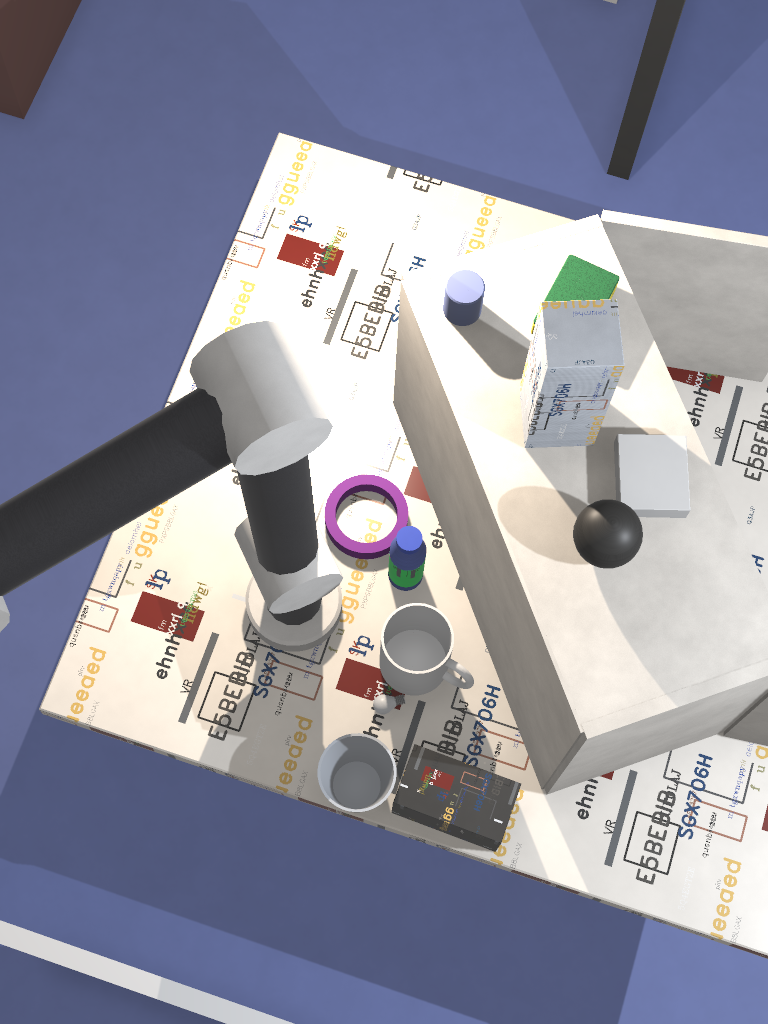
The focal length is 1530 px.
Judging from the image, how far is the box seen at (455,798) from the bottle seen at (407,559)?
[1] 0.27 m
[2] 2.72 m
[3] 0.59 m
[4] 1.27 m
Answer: 1
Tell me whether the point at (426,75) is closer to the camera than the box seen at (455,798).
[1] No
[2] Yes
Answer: 1
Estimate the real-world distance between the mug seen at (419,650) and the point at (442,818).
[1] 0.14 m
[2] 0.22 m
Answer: 2
